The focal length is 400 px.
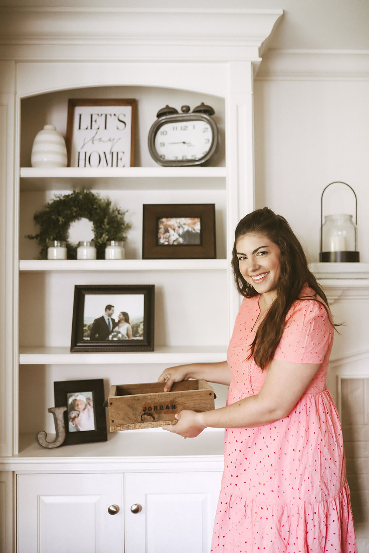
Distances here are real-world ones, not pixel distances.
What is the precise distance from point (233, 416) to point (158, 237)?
943 millimetres

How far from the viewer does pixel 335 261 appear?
185 centimetres

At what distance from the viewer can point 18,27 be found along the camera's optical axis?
5.48ft

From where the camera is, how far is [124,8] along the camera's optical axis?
5.36ft

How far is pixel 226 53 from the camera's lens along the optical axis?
1.73 meters

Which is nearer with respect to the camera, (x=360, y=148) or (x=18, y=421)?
(x=18, y=421)

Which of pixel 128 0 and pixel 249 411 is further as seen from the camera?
pixel 128 0

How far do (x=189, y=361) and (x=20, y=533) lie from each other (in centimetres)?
100

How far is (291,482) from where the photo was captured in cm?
120

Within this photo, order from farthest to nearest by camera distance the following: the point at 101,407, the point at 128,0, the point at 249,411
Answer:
the point at 101,407 → the point at 128,0 → the point at 249,411

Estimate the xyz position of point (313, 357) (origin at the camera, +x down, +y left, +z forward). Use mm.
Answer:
(233, -370, 1153)

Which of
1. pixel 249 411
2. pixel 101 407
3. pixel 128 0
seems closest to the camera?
pixel 249 411

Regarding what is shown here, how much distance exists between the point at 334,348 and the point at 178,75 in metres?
1.43

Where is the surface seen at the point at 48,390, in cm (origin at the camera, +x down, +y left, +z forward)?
(57, 68, 200)

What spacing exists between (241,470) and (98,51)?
1.75 m

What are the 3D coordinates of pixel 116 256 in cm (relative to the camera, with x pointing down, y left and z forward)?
(-9, 31, 181)

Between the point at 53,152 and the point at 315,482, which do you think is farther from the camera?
the point at 53,152

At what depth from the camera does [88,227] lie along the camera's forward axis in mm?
2004

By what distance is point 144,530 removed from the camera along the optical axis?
167 cm

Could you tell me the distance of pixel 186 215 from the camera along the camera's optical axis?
1.89 metres

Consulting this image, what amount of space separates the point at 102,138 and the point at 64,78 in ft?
0.97

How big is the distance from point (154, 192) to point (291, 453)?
4.37 ft

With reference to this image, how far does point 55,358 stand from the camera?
1722 millimetres
